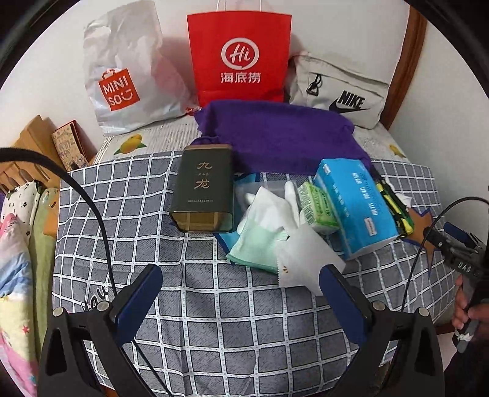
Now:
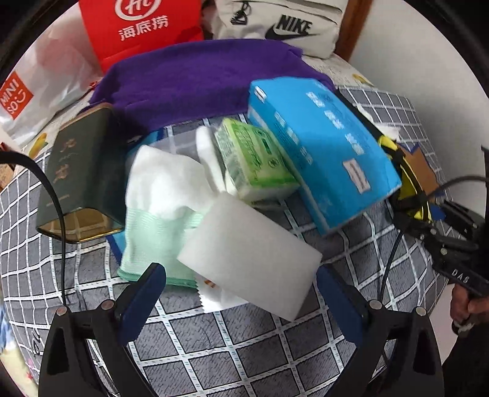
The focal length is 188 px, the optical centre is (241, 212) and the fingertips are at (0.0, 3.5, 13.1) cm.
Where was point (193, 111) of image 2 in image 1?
[280, 166]
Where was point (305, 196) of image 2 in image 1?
[341, 234]
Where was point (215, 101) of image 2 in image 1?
[296, 164]
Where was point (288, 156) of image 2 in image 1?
[335, 210]
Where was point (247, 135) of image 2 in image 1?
[317, 195]
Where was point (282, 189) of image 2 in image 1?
[330, 228]
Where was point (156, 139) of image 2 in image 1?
[255, 179]
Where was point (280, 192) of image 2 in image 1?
[328, 229]
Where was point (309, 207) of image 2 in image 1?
[342, 241]
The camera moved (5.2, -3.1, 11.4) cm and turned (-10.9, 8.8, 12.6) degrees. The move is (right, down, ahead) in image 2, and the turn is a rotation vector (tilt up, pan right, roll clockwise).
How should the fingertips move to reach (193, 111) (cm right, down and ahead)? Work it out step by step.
Match in image 1: (280, 166)
Lens distortion: too large to triangulate
Depth ≈ 18.2 cm
Right of the camera ≈ -5.2 cm
Down from the camera ≈ -11.2 cm
Offset = (right, down, depth) - fingertips = (-5.2, -11.2, 18.2) - (0.0, 3.5, 13.1) = (-5.2, -14.7, 5.1) cm
Between the fingers? no
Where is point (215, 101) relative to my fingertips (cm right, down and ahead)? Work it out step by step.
Match in image 1: (296, 164)
Lens distortion: too large to triangulate
Depth ≈ 17.9 cm
Right of the camera ≈ -2.8 cm
Down from the camera ≈ -12.2 cm
Offset = (right, down, depth) - fingertips = (-2.8, -12.2, 17.9) - (0.0, 3.5, 13.1) = (-2.8, -15.7, 4.8) cm
Between the fingers? no
